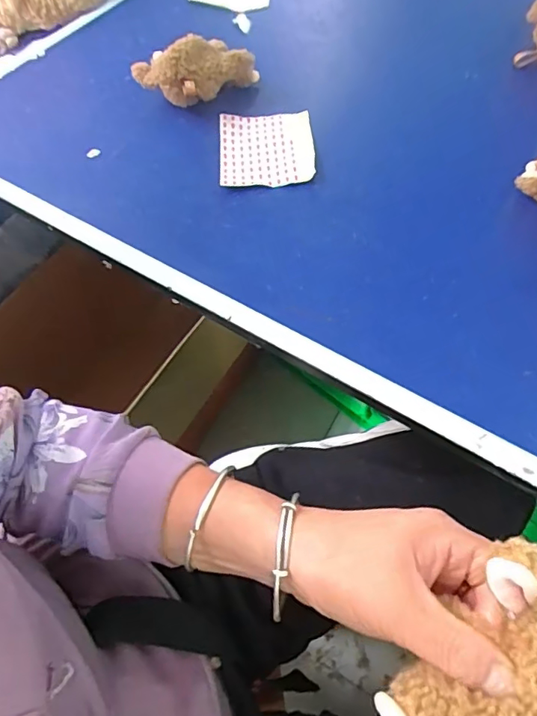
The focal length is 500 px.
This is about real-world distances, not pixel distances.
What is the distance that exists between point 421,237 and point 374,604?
32.8 cm

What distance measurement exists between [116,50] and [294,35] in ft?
0.772

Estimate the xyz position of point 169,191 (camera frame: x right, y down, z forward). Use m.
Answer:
(-0.099, -0.168, 0.494)

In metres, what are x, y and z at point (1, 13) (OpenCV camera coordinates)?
(-0.368, -0.476, 0.665)

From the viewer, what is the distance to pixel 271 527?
28.1cm

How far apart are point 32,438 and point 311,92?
49.0 centimetres

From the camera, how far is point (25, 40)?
678 millimetres

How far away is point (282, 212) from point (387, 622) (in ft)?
1.174

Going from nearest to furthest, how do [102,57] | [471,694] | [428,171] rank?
[471,694] → [428,171] → [102,57]

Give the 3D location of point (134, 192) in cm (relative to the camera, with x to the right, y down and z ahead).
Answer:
(-13.5, -16.8, 49.8)

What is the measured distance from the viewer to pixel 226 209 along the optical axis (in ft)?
1.588

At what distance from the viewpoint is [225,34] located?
0.647 meters

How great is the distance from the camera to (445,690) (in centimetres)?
22.6

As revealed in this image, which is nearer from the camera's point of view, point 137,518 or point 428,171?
point 137,518

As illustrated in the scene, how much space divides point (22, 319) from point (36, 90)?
0.335 meters

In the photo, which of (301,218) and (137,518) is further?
(301,218)

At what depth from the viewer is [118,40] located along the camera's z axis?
0.641 meters

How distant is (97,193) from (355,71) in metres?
0.360

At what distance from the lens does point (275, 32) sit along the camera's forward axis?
629 millimetres

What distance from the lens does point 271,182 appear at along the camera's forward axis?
1.645 feet

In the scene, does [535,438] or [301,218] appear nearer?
[535,438]

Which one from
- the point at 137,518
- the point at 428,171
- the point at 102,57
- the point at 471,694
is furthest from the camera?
the point at 102,57

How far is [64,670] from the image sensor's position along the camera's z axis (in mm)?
300
